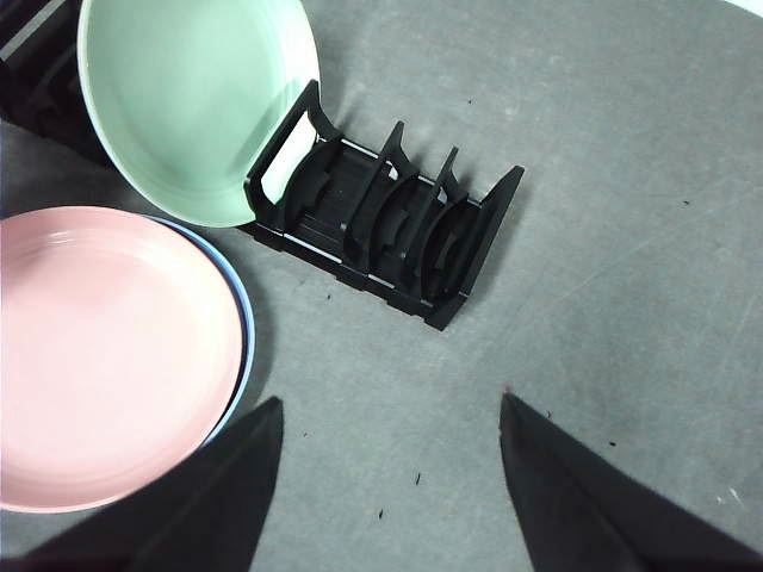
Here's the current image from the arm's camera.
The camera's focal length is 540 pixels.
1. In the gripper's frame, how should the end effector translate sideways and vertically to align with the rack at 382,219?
left by 8 mm, down by 37 mm
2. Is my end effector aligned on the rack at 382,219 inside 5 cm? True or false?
true
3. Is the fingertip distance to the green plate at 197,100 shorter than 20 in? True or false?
true
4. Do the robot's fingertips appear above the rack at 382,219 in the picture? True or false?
false
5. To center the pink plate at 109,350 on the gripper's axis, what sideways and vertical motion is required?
left by 201 mm, down by 111 mm
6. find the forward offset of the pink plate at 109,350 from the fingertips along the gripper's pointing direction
approximately 237 mm
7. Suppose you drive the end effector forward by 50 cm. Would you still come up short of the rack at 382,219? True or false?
false
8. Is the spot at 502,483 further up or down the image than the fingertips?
down
